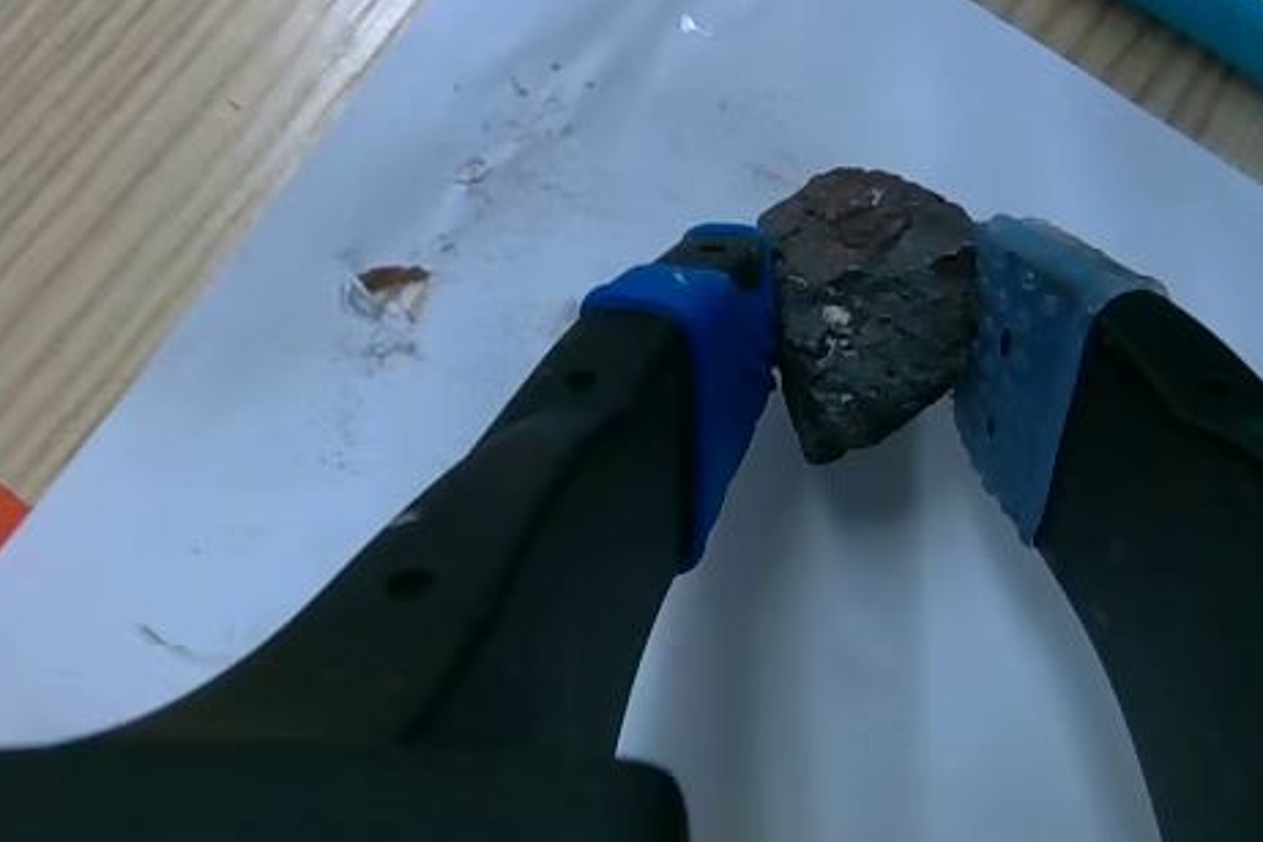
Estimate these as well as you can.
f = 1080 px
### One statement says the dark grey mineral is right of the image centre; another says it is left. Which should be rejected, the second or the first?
The second

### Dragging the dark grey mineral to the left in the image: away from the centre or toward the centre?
Toward the centre

